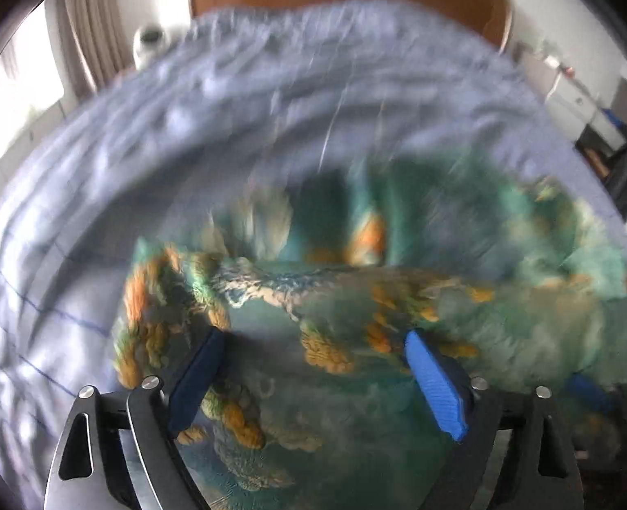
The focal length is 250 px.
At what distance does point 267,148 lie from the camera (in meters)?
0.187

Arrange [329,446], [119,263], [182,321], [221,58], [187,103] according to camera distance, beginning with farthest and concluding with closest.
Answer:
[221,58] → [187,103] → [119,263] → [182,321] → [329,446]

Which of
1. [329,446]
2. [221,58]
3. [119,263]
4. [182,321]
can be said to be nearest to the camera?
[329,446]

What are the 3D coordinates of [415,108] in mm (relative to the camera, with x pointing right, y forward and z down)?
(132, 269, -192)

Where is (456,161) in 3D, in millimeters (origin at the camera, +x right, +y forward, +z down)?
(112, 164, -74)

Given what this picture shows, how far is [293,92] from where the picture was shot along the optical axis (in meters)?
0.264

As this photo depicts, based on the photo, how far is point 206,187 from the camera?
0.522 ft

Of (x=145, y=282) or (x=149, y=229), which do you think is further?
(x=149, y=229)

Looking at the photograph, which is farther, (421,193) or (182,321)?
(421,193)

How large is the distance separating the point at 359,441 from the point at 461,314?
7.2 cm

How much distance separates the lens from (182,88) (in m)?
0.311

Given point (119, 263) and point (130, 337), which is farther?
point (119, 263)

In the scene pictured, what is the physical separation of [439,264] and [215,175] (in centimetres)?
15.7

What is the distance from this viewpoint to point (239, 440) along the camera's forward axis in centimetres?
7.9

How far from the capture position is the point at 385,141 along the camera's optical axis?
21.8cm

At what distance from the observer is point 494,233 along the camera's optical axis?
0.139 m

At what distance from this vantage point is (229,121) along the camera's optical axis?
204 mm

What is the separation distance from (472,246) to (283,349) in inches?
4.76

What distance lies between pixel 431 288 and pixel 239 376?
0.307 ft

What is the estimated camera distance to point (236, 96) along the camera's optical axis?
260mm

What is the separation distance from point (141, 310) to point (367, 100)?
1.004ft

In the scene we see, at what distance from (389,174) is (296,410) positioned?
0.437 feet

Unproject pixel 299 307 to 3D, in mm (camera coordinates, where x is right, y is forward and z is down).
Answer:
(-6, 102, 22)
